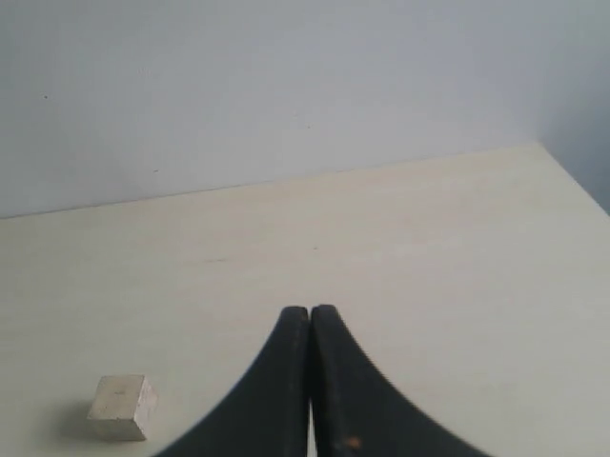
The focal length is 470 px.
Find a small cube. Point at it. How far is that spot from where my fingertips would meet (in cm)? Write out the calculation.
Where the fingertips would meet: pixel (309, 341), depth: about 12.0 cm
Small cube: pixel (122, 407), depth: about 38.5 cm
Forward = object depth - fingertip depth = 38.5 - 12.0 = 26.5 cm
Right of the fingertips: about -14.9 cm
Down from the fingertips: about 12.6 cm
Straight-line distance = sqrt(forward^2 + right^2 + down^2) = sqrt(26.5^2 + (-14.9)^2 + 12.6^2) = 32.9 cm
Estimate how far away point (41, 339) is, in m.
0.49
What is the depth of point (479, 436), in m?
0.38
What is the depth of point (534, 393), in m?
0.41
